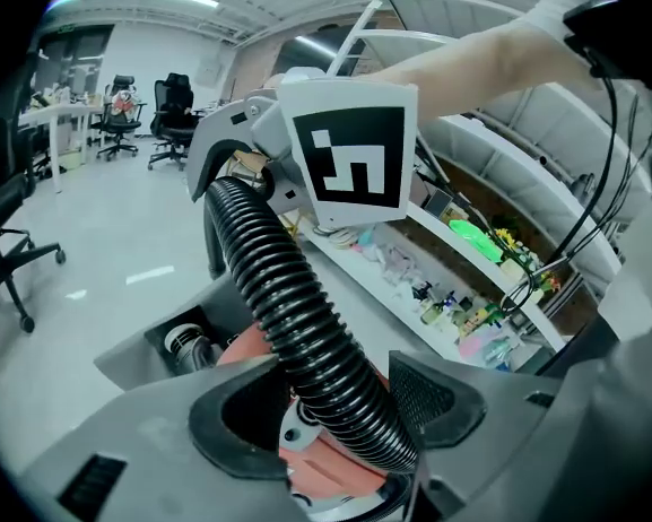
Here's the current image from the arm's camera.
Q1. Which of these is closer to the viewer: the black ribbed plastic vacuum hose near (283, 299) or pixel (203, 298)?
1: pixel (203, 298)
2: the black ribbed plastic vacuum hose near (283, 299)
A1. 2: the black ribbed plastic vacuum hose near (283, 299)

Q2. Is the separation between pixel (306, 163) and the camera under 20 centimetres?
1: Yes
2: No
A2. 1: Yes

Q3. Of the two, pixel (309, 189) and pixel (458, 179), which one is farther back?
1: pixel (309, 189)
2: pixel (458, 179)
A3. 2: pixel (458, 179)

